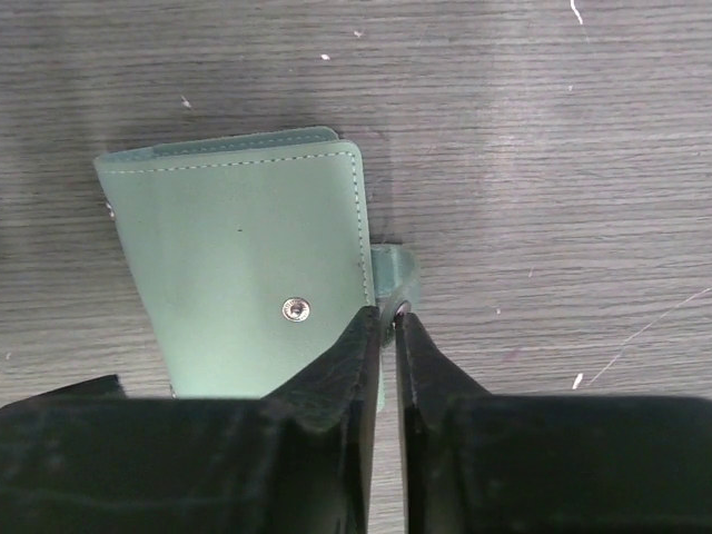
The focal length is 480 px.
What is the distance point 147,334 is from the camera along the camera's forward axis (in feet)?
0.619

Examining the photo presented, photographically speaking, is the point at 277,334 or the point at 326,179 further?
the point at 277,334

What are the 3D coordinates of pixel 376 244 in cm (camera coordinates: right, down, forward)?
(0.8, -0.8, 17.4)

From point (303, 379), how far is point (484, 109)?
0.108 m

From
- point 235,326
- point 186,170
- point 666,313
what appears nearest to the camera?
point 186,170

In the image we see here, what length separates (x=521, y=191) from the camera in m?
0.166

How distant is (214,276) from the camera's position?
156 mm

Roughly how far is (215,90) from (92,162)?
0.047 m

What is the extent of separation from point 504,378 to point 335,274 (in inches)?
3.75

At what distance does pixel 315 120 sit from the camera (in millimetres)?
156

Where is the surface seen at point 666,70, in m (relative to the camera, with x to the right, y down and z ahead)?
(0.102, -0.065, 0.149)

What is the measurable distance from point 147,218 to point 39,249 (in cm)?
5.3

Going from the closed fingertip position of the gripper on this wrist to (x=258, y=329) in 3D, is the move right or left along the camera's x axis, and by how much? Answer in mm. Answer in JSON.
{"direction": "left", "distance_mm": 42}

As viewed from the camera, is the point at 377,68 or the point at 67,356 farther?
the point at 67,356

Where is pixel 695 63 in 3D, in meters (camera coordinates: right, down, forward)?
(0.112, -0.067, 0.148)

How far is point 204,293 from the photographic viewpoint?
0.159 metres

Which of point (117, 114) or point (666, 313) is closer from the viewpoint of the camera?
point (117, 114)

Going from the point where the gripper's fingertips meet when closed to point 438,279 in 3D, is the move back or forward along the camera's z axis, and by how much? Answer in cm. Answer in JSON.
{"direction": "forward", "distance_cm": 3.1}

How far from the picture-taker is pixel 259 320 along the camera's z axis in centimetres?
16.3

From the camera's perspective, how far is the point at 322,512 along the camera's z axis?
0.208 ft

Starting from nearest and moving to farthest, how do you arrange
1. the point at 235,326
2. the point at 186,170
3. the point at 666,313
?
the point at 186,170 < the point at 235,326 < the point at 666,313

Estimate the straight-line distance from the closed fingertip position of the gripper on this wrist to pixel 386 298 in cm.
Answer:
2.4

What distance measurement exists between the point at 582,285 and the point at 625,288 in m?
0.019

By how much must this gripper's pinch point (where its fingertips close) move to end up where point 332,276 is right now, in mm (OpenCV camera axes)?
(-17, -14, 8)

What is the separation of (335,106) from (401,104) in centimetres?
2.1

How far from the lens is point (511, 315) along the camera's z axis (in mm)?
188

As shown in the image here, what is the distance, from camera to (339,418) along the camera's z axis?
0.073m
